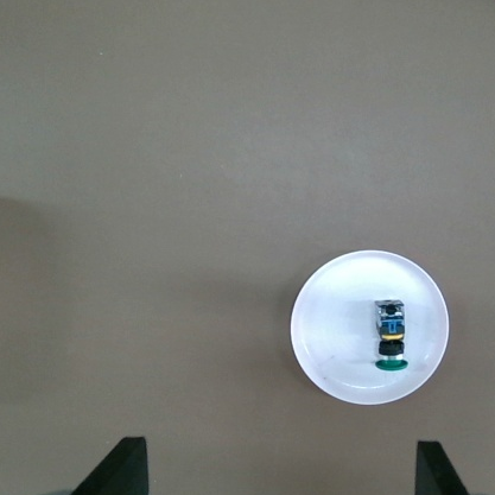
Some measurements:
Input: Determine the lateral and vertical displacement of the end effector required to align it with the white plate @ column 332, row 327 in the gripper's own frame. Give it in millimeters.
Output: right: 34, down: 36
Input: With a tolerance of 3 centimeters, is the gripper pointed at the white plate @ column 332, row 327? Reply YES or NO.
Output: NO
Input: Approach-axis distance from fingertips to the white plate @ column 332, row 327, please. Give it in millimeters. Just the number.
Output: 386
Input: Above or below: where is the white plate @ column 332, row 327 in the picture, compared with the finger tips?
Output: above
